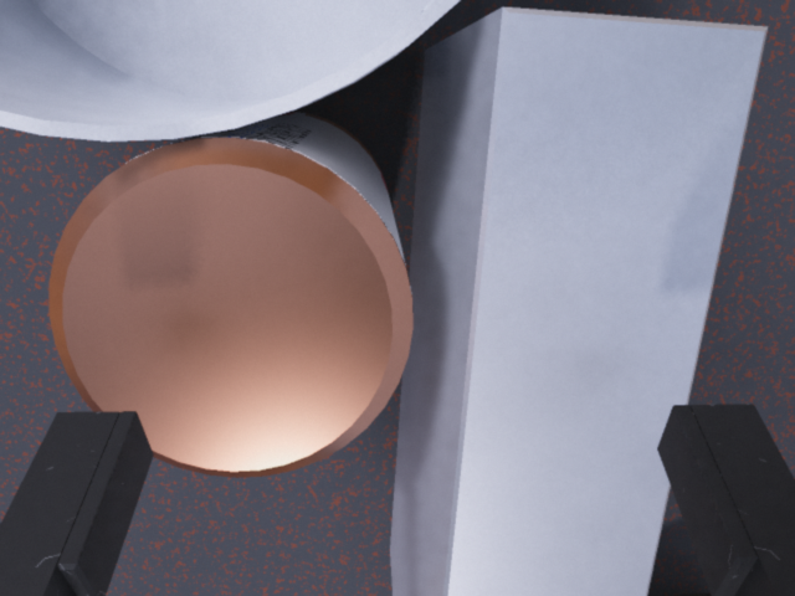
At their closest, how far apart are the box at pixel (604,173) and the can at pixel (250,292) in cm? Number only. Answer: 0.9
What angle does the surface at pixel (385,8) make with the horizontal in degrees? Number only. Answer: 0
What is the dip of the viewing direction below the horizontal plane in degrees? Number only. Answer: 72
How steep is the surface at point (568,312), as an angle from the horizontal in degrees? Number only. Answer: 0
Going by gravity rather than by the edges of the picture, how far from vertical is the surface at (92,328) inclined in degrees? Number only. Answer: 90
